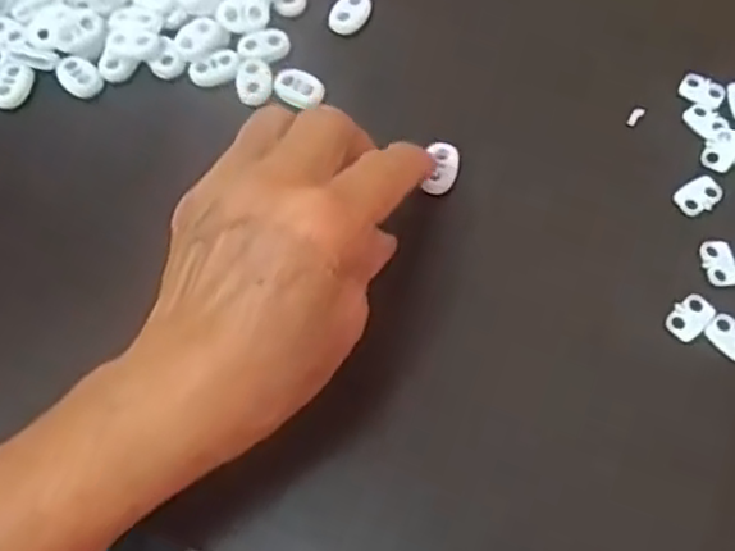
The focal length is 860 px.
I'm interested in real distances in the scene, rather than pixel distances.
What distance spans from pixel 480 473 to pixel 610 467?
90 mm

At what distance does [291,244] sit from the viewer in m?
0.259

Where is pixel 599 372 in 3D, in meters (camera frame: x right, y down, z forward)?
(0.162, 0.068, 0.592)

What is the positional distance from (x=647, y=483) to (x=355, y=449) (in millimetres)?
202

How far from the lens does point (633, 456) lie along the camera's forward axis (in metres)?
0.586

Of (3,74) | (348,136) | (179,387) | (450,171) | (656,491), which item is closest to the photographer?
(179,387)

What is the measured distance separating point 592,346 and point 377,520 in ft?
0.625

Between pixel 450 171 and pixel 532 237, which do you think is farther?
pixel 532 237

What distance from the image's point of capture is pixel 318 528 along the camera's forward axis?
1.943 feet

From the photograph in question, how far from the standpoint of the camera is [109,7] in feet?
1.270

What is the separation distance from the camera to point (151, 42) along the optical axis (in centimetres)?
38.1

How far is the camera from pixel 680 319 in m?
0.312

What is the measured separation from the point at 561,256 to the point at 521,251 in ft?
0.091

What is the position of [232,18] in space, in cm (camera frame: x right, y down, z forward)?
(-5.9, -11.3, 38.3)

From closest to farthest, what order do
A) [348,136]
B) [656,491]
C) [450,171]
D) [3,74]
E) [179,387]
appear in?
1. [179,387]
2. [348,136]
3. [450,171]
4. [3,74]
5. [656,491]

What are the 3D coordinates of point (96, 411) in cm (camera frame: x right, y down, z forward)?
(-7.9, 4.0, 26.5)

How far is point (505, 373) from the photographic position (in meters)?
0.605

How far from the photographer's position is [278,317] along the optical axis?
259mm

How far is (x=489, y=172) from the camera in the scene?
577 millimetres

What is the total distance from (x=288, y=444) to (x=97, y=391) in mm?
329

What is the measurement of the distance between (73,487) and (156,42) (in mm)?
205

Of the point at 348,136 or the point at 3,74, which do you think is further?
the point at 3,74

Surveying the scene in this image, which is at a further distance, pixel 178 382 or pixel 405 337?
pixel 405 337
